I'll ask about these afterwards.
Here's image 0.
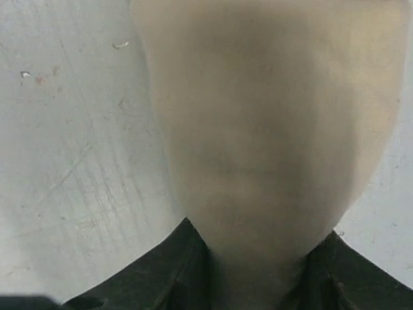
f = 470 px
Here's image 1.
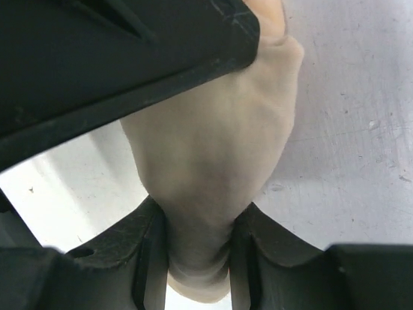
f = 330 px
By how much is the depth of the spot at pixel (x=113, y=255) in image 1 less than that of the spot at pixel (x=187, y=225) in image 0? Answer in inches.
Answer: 2.0 inches
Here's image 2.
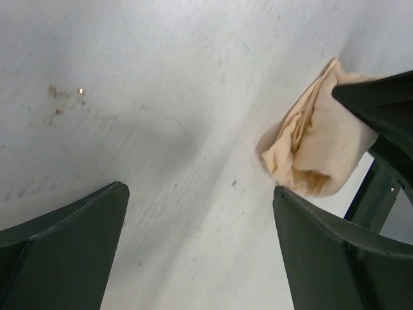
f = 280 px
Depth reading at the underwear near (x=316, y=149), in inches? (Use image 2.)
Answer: approximately 7.9 inches
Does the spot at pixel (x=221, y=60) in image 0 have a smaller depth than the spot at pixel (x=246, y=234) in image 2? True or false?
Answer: true
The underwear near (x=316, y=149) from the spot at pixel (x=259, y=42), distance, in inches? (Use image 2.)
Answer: approximately 3.4 inches
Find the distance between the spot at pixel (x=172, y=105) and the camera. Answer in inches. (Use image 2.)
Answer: approximately 6.2 inches
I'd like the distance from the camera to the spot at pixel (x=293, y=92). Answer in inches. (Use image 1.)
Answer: approximately 3.5 inches
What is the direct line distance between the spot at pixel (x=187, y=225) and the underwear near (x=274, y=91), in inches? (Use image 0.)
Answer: approximately 1.8 inches
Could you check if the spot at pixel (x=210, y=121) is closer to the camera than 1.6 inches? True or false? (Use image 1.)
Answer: false
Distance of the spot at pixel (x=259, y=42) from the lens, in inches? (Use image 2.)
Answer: approximately 7.3 inches
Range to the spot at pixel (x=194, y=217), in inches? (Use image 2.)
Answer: approximately 7.6 inches
